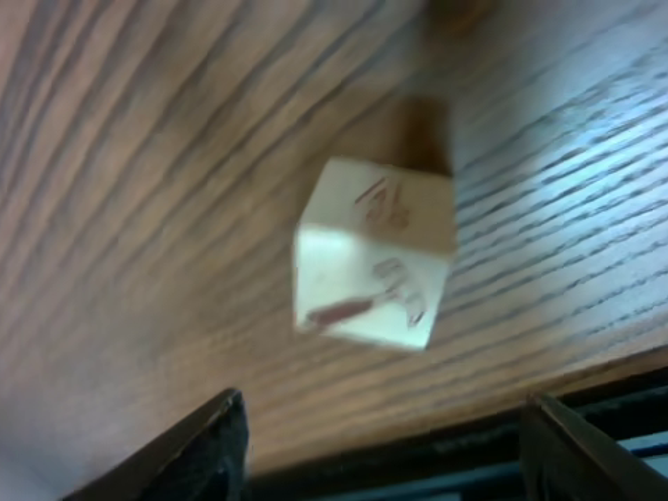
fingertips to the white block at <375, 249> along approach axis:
8 mm
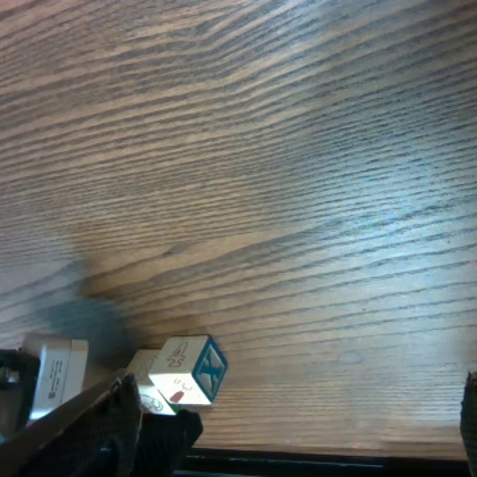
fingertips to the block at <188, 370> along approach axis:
117 mm
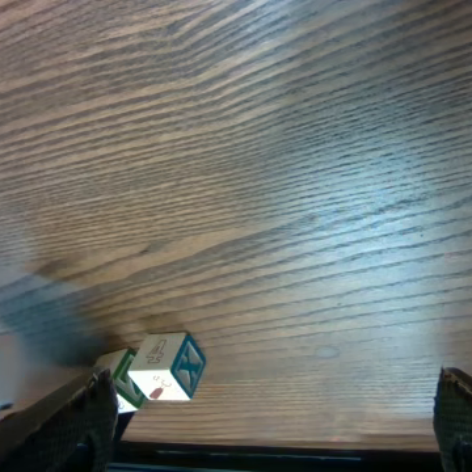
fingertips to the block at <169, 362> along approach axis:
120 mm
